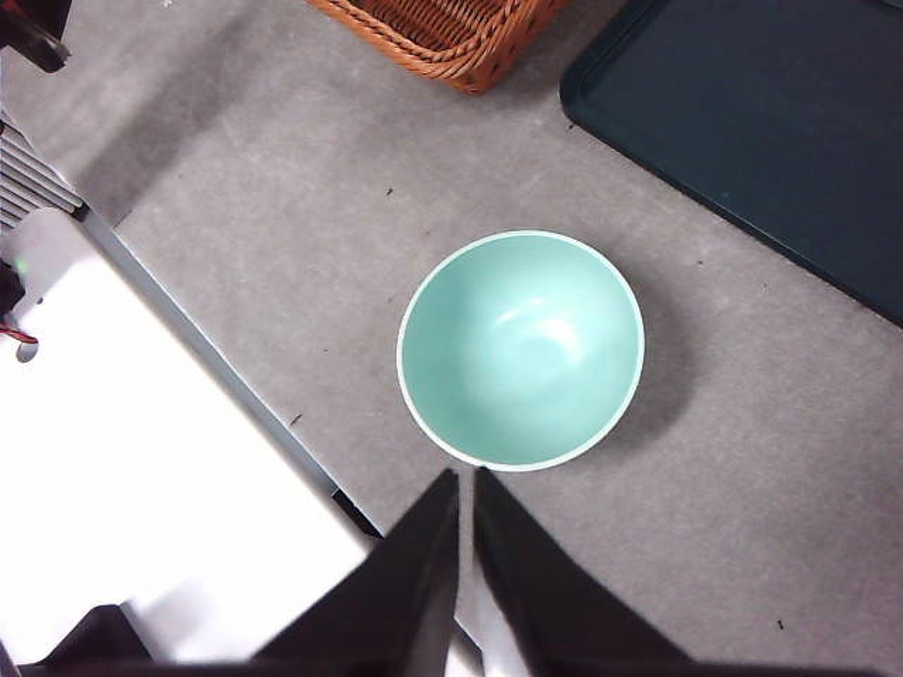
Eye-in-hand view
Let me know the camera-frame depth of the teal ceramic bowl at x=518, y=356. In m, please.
Around 0.356 metres
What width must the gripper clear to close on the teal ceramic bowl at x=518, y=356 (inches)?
Around 4.6 inches
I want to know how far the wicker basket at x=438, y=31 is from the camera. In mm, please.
Around 436 millimetres
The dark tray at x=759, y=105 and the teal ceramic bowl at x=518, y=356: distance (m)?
Around 0.197 metres
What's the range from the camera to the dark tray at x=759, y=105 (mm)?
Around 361 millimetres
